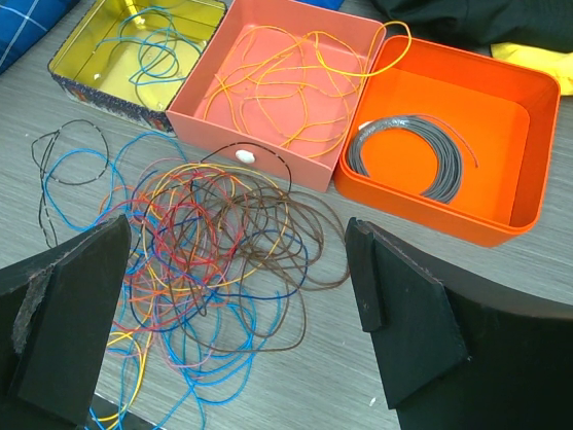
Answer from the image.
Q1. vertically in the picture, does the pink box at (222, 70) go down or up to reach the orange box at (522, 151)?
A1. down

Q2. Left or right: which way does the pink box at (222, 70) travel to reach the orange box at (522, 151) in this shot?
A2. right

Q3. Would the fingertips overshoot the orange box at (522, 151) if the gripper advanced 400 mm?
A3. yes

